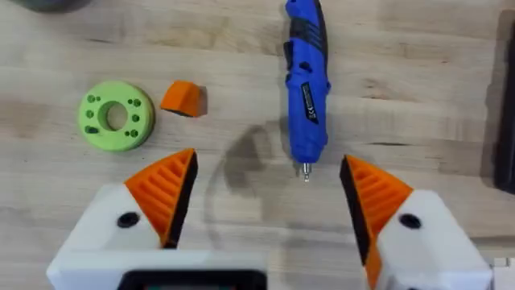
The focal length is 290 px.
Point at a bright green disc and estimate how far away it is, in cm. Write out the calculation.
Position in the image: (109, 93)
Edge pixels: (78, 116), (154, 116)
Size in pixels = 154 - 78 = 76 px
Physical size ~ 9.2 cm
Depth = focal length * physical size / size in pixels = 290 * 9.2 / 76 = 35.1 cm
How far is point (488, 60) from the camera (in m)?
0.391
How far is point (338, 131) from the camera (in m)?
0.389
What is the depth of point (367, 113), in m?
0.390
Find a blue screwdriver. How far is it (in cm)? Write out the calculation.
Position in the image: (308, 84)
Edge pixels: (288, 91), (329, 89)
Size in pixels = sqrt((329 - 288)**2 + (91 - 89)**2) = 41 px
Physical size ~ 5.1 cm
Depth = focal length * physical size / size in pixels = 290 * 5.1 / 41 = 36.1 cm
